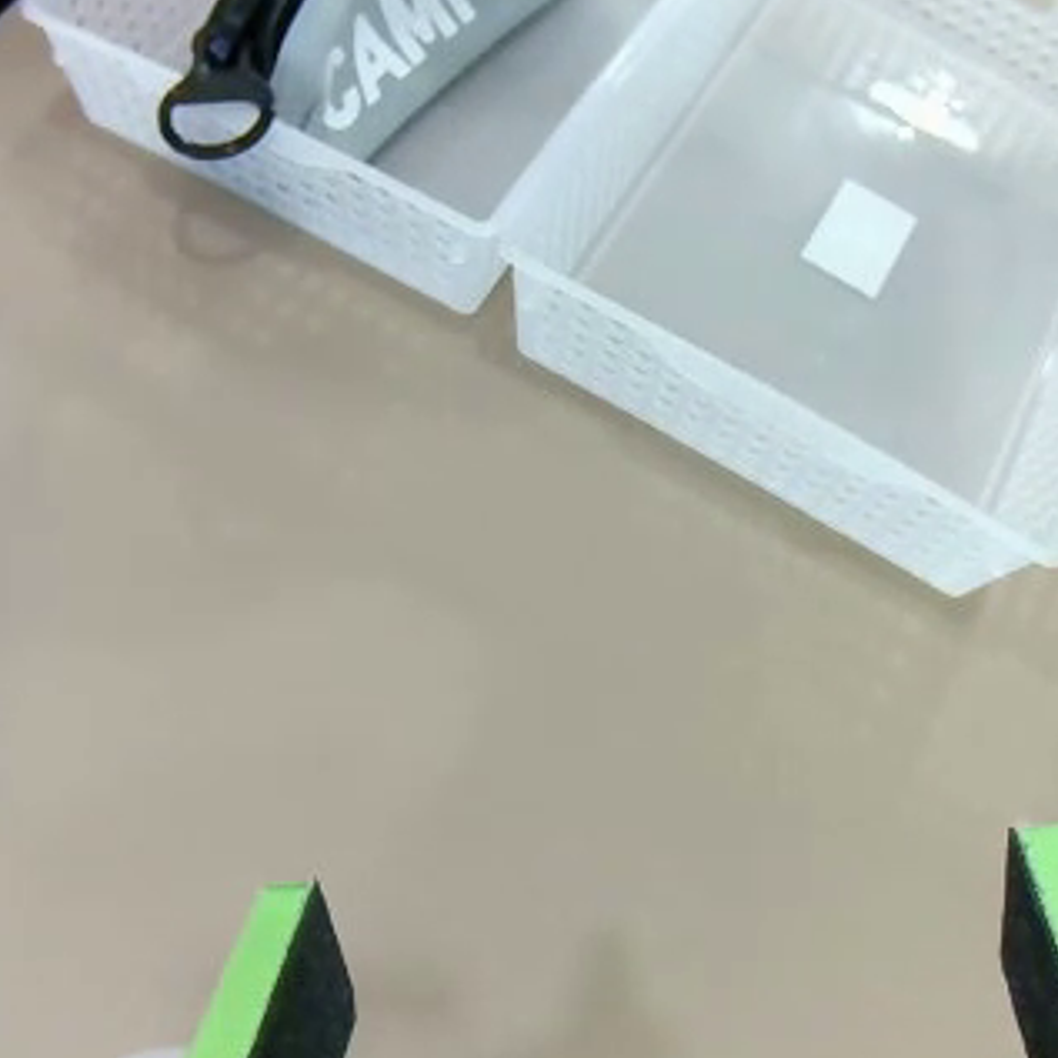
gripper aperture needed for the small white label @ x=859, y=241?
3.7 centimetres.
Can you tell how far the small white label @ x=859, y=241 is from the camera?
48.8 centimetres.
